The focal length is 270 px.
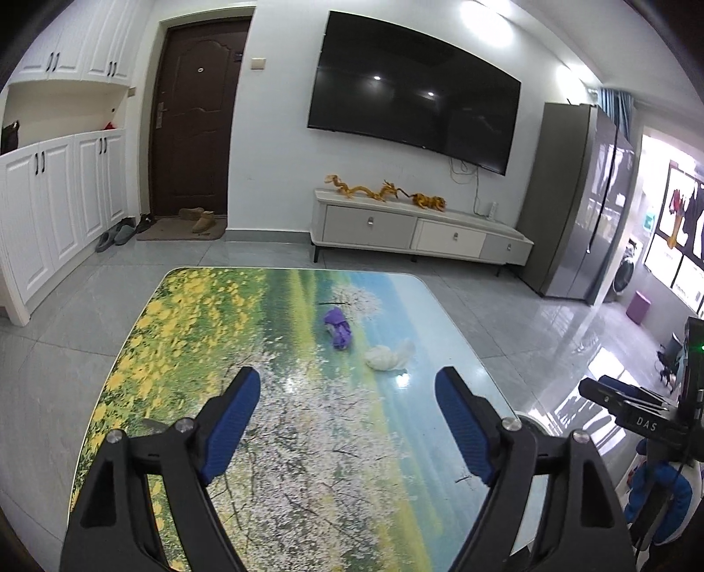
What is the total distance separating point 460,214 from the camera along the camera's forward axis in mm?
1887

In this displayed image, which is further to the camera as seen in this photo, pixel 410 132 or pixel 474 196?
pixel 474 196

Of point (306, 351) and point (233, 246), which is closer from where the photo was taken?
point (306, 351)

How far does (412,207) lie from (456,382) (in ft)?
5.889

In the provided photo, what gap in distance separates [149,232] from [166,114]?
111.1cm

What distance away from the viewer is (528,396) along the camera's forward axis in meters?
0.952

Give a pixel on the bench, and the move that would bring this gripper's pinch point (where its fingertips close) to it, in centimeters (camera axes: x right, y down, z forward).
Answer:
(369, 226), offset (13.2, -46.3, 149.4)

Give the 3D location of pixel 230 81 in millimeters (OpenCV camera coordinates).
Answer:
(-995, -1820, 1576)

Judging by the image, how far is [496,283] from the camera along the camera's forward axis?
1.963 metres

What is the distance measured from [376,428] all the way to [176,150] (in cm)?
261.8

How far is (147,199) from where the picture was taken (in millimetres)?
1897

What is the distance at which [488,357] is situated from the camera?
3.788ft

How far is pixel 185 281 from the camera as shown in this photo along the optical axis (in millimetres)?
481

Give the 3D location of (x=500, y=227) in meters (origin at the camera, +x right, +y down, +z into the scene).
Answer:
(1.272, -0.572, 1.941)

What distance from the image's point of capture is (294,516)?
18.7 cm

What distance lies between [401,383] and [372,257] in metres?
1.605

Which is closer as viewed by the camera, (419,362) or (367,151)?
(419,362)

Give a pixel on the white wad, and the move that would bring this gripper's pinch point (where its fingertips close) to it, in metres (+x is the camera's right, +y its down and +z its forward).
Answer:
(388, 355), offset (0.057, 0.047, 0.236)

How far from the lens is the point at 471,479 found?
235mm
